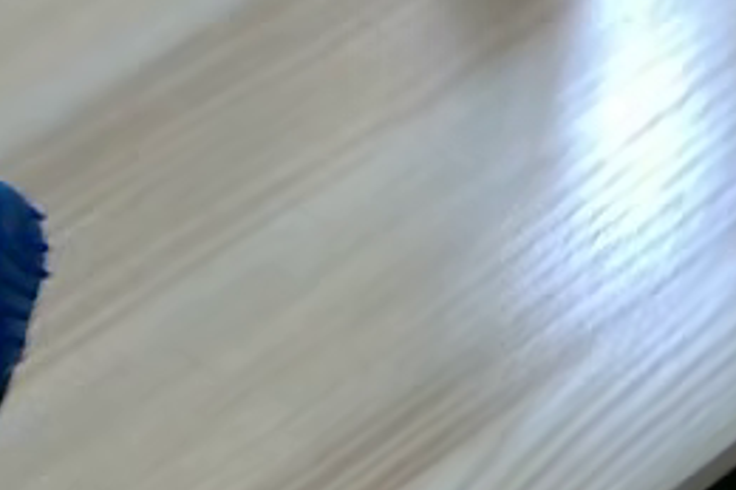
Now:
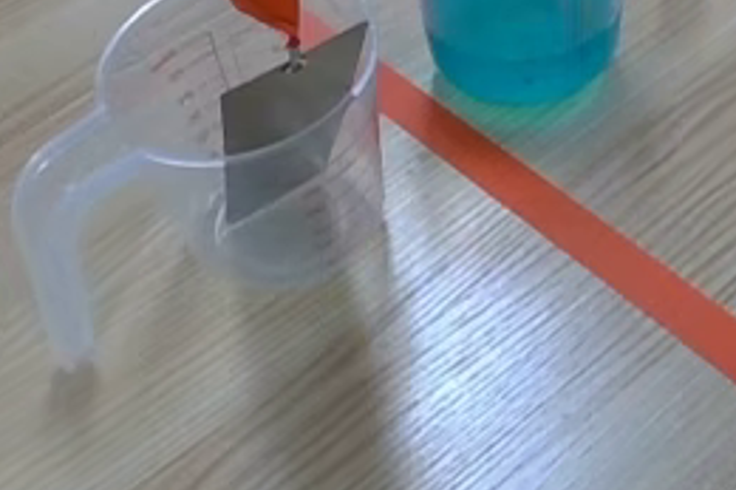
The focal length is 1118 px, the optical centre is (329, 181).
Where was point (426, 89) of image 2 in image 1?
out of view
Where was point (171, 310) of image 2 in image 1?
out of view
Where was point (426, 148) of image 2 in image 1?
out of view
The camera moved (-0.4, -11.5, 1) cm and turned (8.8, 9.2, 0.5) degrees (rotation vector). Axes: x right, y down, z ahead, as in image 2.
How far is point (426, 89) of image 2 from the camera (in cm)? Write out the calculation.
Same point in image 1: out of view, so can't triangulate
Depth by eye ≈ 46.5 cm
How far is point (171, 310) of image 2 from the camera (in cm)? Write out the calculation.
Same point in image 1: out of view, so can't triangulate
Depth by eye ≈ 40.7 cm
